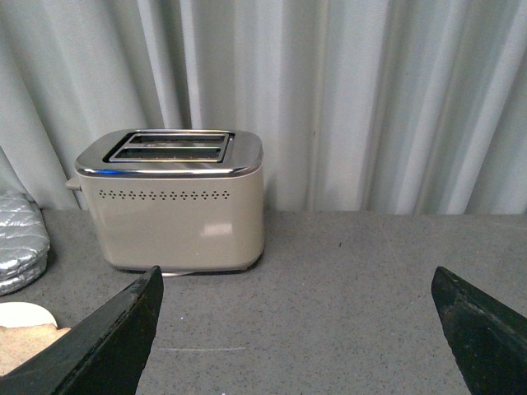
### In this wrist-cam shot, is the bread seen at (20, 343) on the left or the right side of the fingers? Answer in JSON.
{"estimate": "left"}

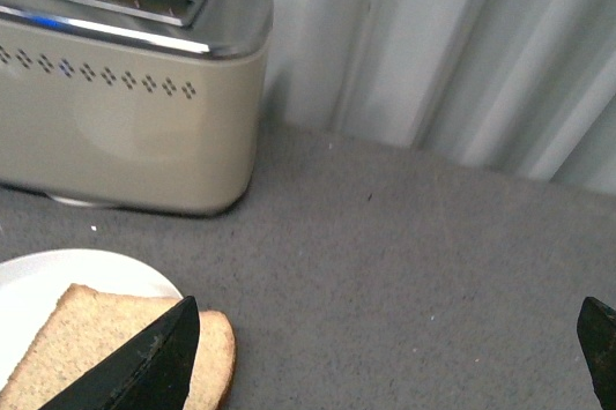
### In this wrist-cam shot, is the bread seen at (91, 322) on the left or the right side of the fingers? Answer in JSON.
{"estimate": "left"}

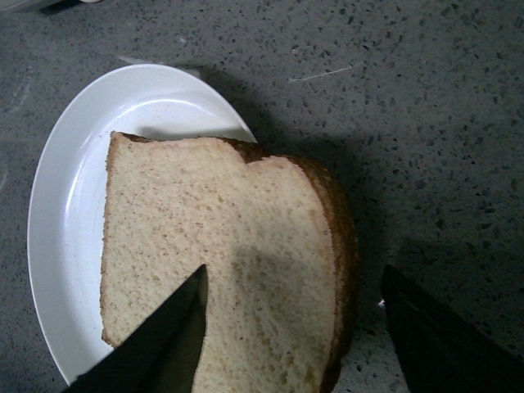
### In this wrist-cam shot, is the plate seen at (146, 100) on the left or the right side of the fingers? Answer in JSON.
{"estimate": "left"}

